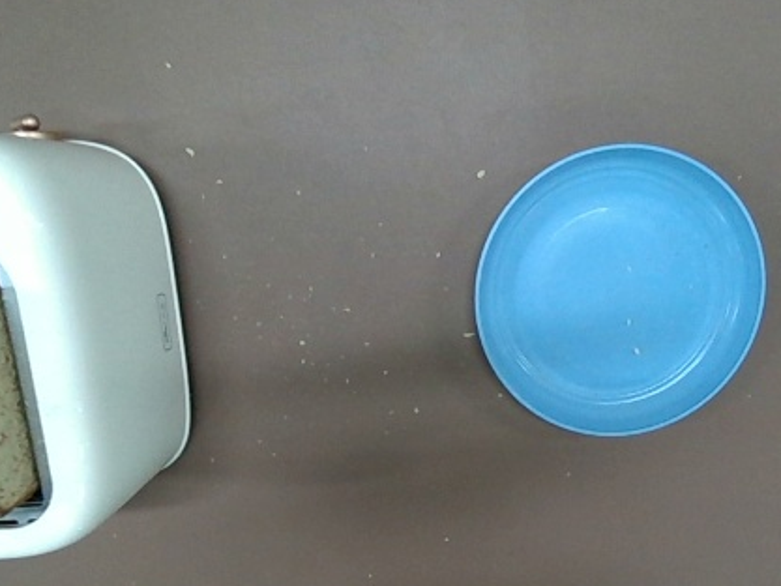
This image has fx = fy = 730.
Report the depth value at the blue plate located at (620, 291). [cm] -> approximately 51 cm
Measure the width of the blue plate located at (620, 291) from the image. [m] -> approximately 0.20 m
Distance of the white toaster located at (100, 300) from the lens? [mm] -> approximately 389 mm
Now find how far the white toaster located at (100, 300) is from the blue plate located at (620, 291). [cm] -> approximately 33 cm
